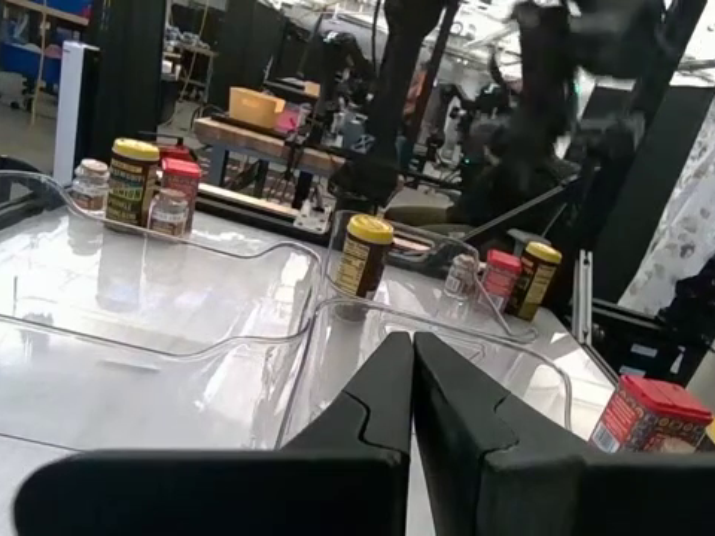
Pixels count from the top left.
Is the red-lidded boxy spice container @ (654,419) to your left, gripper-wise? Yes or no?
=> No
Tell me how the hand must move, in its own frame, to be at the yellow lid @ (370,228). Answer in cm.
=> The fingertips will meet the yellow lid @ (370,228) after a gripper-frame move of 1.3 cm left, 7.0 cm down and 37.9 cm forward.
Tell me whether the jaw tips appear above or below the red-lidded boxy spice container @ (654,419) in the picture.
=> In the picture, the jaw tips are above the red-lidded boxy spice container @ (654,419).
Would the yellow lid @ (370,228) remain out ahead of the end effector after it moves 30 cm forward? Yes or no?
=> Yes
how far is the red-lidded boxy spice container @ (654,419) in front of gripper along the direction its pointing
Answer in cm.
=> The approach-axis offset between the TCP and the red-lidded boxy spice container @ (654,419) is 21.7 cm.
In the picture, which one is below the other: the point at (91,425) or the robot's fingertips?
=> The point at (91,425) appears below the robot's fingertips in the picture.
